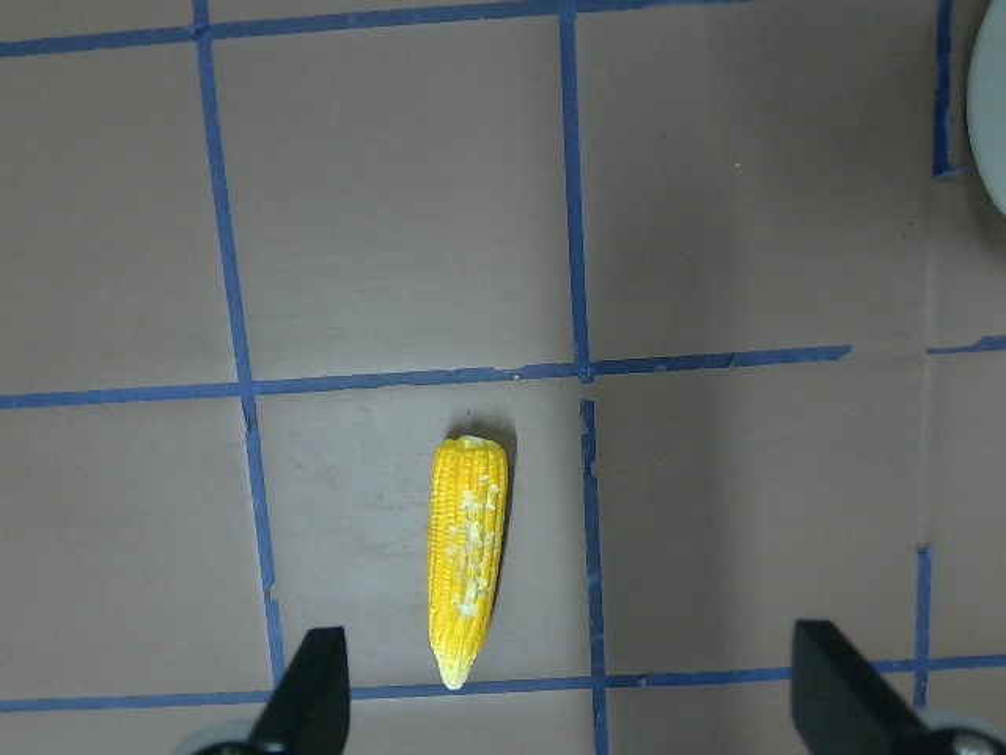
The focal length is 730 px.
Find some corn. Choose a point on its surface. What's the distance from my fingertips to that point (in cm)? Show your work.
Where the fingertips would meet: at (563, 641), depth ≈ 16.0 cm
Corn: at (469, 464), depth ≈ 48.1 cm
Ahead = object depth - fingertip depth = 48.1 - 16.0 = 32.1 cm
Right of the fingertips ≈ -3.9 cm
Down from the fingertips ≈ 0.0 cm
Total distance = √(ahead² + right² + down²) = √(32.1² + (-3.9)² + 0.0²) = 32.3 cm
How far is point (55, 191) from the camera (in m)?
0.49
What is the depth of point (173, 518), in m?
0.53
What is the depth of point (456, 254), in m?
0.49
